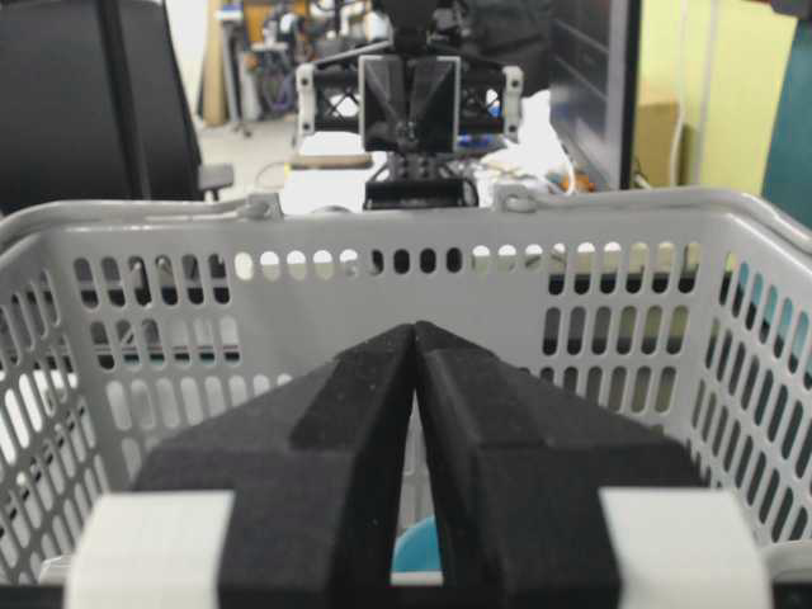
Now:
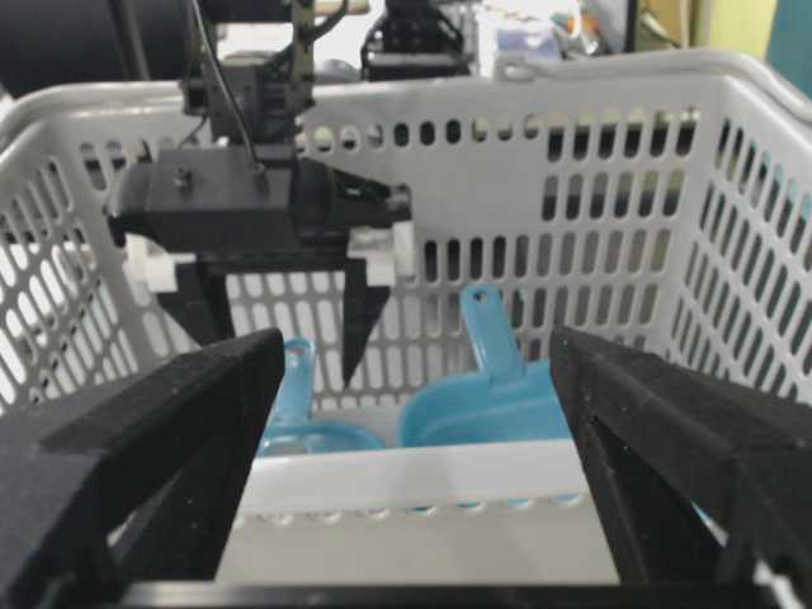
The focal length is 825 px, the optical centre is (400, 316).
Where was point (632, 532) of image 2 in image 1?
on the gripper
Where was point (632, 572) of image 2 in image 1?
on the gripper
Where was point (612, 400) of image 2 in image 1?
on the gripper
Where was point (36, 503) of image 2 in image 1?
on the gripper
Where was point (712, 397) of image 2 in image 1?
on the gripper
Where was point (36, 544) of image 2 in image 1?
on the gripper
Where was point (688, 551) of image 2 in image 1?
on the gripper
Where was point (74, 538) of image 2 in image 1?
on the gripper
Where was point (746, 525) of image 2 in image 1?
on the gripper
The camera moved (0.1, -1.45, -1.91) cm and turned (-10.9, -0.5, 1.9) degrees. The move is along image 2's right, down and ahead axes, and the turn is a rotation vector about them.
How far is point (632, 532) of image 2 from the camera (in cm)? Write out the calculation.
In image 1: it moves with the camera, so can't triangulate
Estimated depth ≈ 11.9 cm
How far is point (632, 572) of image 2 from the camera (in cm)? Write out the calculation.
In image 1: it moves with the camera, so can't triangulate
Estimated depth ≈ 11.7 cm
